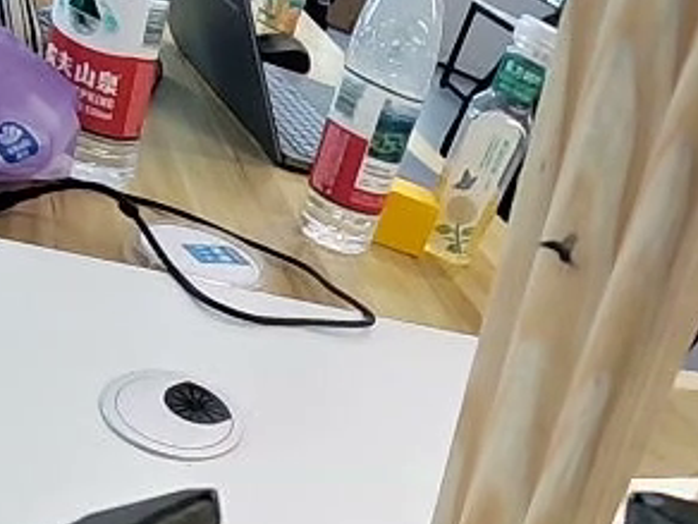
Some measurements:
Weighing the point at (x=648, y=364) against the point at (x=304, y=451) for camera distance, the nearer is the point at (x=648, y=364).
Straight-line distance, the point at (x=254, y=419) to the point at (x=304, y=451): 2.8 cm.
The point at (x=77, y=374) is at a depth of 32.0 cm.
